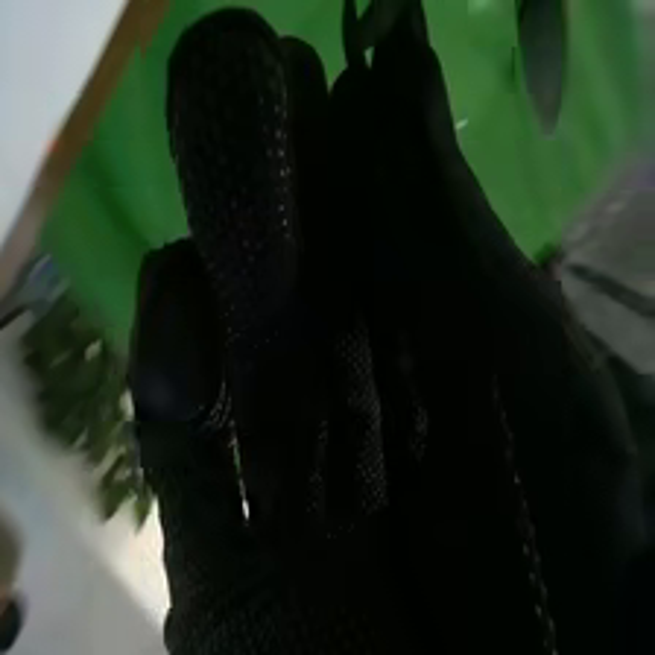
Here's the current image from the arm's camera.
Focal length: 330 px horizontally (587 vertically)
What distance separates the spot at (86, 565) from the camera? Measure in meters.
2.620 m.

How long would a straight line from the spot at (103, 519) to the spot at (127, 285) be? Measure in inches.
83.7 in.

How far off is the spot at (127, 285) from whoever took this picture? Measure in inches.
48.8 in.

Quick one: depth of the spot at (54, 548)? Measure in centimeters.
255.2 cm.

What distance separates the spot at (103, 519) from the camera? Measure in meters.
2.739 m.

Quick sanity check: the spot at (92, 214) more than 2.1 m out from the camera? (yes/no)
No.

